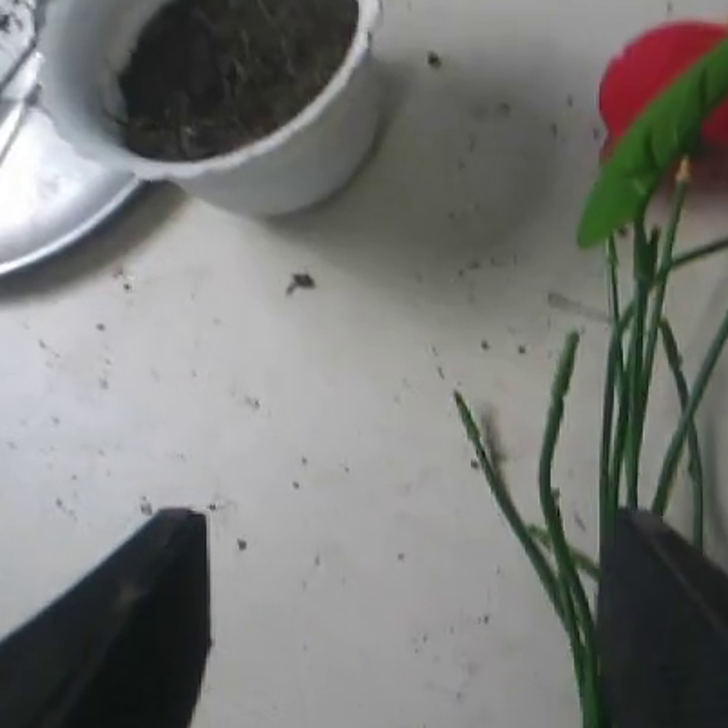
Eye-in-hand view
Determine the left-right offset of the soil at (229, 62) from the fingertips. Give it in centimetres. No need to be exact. 7 centimetres left to line up with the soil at (229, 62).
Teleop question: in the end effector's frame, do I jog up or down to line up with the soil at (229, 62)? To aim directly at the soil at (229, 62), the end effector must shift, in its own frame, up.
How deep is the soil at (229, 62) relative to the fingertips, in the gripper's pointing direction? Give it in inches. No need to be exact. 10 inches forward.
